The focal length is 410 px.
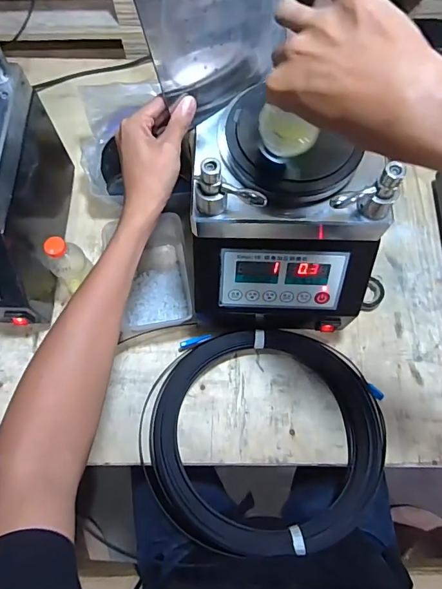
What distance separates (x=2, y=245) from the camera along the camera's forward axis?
486 millimetres

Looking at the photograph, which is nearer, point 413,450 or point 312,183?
point 312,183

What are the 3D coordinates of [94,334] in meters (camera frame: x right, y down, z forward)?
(-0.115, 0.037, 0.376)

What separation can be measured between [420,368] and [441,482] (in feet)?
3.089

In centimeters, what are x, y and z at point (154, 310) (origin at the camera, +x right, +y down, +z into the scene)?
(-10.2, 2.5, 63.1)

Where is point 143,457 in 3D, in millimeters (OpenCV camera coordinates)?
(-108, 227, 577)

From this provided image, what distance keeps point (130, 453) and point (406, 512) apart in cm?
106.2

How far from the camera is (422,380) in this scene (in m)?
0.622

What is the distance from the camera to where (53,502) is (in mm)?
310

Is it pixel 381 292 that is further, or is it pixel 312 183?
pixel 381 292

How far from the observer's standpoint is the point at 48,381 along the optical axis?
1.140 feet

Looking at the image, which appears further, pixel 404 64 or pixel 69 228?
pixel 69 228

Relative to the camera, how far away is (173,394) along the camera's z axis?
605 millimetres

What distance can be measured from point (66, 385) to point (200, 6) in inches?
14.75

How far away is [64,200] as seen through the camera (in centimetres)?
71.9

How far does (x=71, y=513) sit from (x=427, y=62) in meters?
0.389

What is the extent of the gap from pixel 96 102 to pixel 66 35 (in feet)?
1.550

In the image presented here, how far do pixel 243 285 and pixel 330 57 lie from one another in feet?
0.988

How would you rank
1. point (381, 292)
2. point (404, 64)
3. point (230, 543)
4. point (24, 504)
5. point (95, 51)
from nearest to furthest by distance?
point (404, 64)
point (24, 504)
point (230, 543)
point (381, 292)
point (95, 51)

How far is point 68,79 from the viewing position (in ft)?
2.704

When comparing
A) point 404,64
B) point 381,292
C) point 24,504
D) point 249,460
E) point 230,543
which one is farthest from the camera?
point 381,292

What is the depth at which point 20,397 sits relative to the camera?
0.345 m

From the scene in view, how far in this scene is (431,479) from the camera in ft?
4.350
